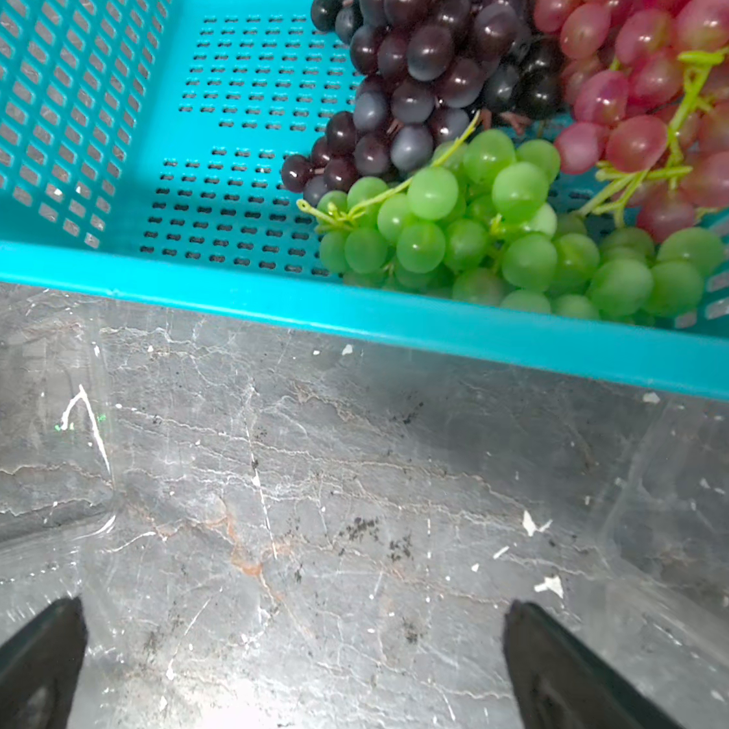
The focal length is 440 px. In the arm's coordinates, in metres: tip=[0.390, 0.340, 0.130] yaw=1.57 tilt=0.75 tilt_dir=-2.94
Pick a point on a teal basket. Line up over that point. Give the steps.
Teal basket: pixel (100, 116)
Where the gripper would land: (348, 556)
Gap right in the image ≈ -0.131 m
Gap up in the image ≈ 0.218 m
Image right, in the arm's axes = (cos(yaw), sin(yaw)) = (cos(1.57), sin(1.57)) = (0.001, 1.000)
Image up, in the arm's axes = (-sin(yaw), cos(yaw)) = (-1.000, 0.001)
Move = gap right × image right + gap up × image up = -0.131 × (0.001, 1.000) + 0.218 × (-1.000, 0.001) = (-0.218, -0.131) m
New position = tip + move = (0.390, 0.340) + (-0.218, -0.131) = (0.172, 0.209) m
Length of the move = √((-0.218)² + (-0.131)²) = 0.254 m
Lined up already (within 0.02 m)? 0.254 ≥ 0.02, so no
